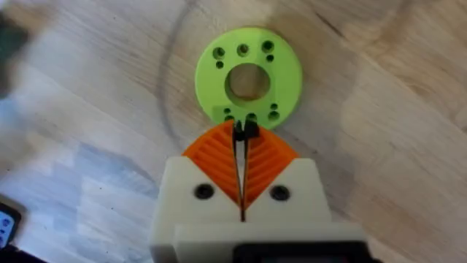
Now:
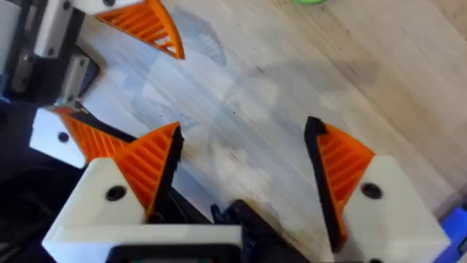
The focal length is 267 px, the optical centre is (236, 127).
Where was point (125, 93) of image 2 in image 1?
[59, 234]
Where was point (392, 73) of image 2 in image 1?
[380, 191]
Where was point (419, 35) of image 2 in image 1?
[415, 146]
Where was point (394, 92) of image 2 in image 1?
[385, 210]
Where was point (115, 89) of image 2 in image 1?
[46, 231]
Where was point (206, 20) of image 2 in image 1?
[126, 154]
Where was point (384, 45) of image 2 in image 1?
[367, 162]
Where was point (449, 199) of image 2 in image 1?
out of view
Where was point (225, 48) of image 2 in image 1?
[159, 183]
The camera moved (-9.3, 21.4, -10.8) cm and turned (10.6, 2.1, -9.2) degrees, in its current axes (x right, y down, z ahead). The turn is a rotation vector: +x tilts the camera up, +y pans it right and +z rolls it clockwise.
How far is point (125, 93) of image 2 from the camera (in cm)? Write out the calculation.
In image 1: (59, 234)
Lens distortion: small
With the camera's turn undone = (59, 234) rotated by (-10.6, -2.1, 9.2) degrees = (7, 265)
Disparity in y = 265 - 93 = 172 px
Pixels from centre = 265 - 127 = 138 px
Depth = (focal length * move down - pixels from centre * move ahead) / disparity = (267 * 21.4 - 138 * (-10.8)) / 172 = (5713.8 - (-1490.4)) / 172 = 7204.2 / 172 = 41.9 cm
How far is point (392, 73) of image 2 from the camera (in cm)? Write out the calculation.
In image 1: (380, 191)
Lens distortion: small
With the camera's turn undone = (380, 191) rotated by (-10.6, -2.1, 9.2) degrees = (361, 268)
Disparity in y = 268 - 73 = 195 px
Pixels from centre = 268 - 127 = 141 px
Depth = (focal length * move down - pixels from centre * move ahead) / disparity = (267 * 21.4 - 141 * (-10.8)) / 195 = (5713.8 - (-1522.8)) / 195 = 7236.6 / 195 = 37.1 cm
